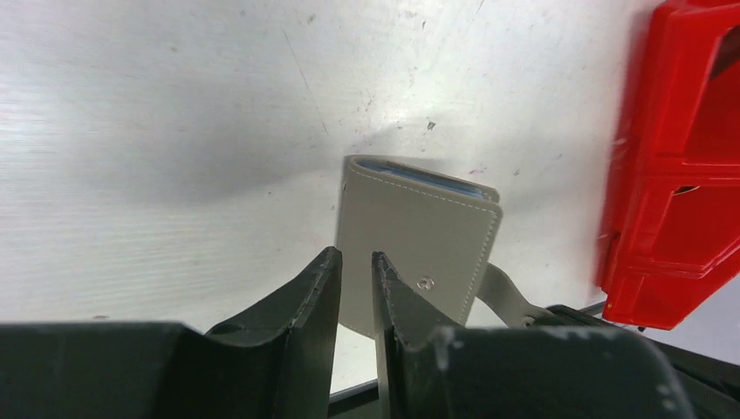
**How far forward along the approach axis does the stitched taupe card holder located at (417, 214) sit relative to the gripper's fingertips, in cm? No need to be exact.**
3

**How far across, left or right, is the stitched taupe card holder from the jaws, in cm? No need to be exact. Positive means right.**
3

